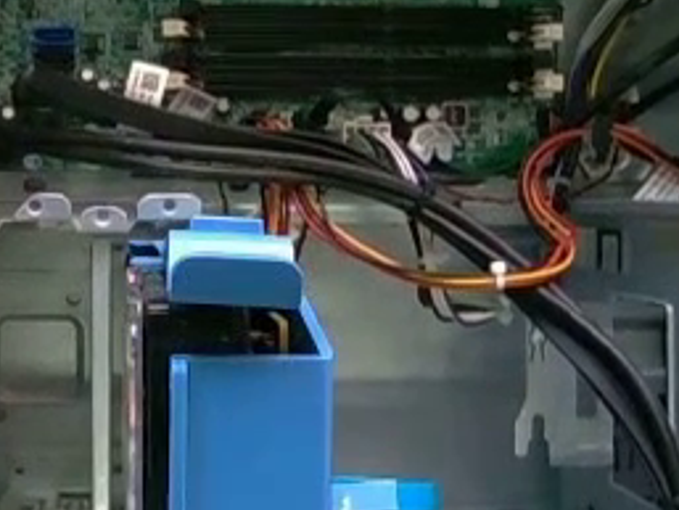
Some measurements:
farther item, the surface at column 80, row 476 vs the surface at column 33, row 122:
surface at column 80, row 476
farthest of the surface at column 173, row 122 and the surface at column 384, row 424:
surface at column 384, row 424
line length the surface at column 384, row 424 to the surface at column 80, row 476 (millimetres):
129
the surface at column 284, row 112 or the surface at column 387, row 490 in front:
surface at column 387, row 490
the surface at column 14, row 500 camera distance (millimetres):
405
